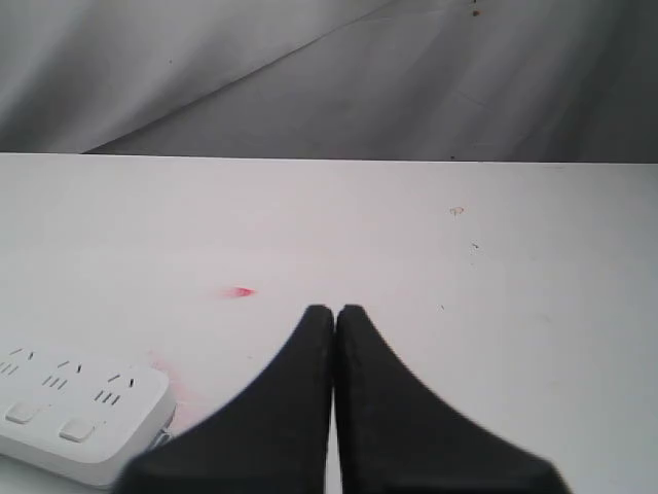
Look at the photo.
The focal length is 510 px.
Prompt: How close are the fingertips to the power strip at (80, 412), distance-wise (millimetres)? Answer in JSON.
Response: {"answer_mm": 244}

